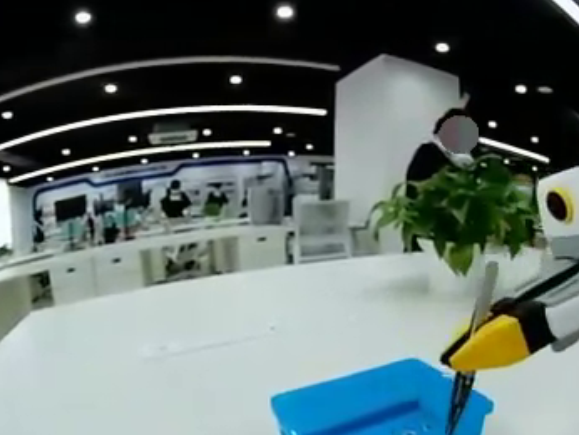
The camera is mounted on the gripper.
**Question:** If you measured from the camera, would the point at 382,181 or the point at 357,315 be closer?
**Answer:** point at 357,315

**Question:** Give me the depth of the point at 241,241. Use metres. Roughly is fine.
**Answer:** 2.9

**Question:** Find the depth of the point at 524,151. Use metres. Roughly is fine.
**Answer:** 4.2

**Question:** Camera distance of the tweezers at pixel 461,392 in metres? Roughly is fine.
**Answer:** 0.2

